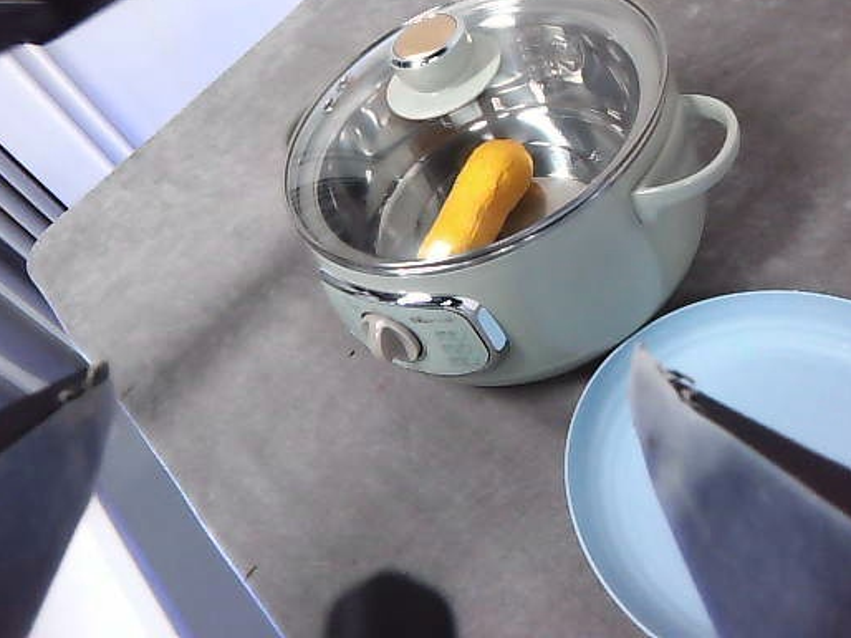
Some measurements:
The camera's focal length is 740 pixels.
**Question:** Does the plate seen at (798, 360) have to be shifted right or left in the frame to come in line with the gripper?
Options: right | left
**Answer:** left

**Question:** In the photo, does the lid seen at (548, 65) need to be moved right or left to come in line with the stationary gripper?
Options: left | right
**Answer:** left

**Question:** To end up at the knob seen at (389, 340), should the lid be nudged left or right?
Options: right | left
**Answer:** left

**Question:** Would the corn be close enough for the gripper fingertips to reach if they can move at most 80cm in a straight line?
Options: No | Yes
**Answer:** Yes

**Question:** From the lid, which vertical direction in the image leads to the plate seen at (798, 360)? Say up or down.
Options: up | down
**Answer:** down

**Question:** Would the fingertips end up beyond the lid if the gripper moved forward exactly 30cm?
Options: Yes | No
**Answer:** No

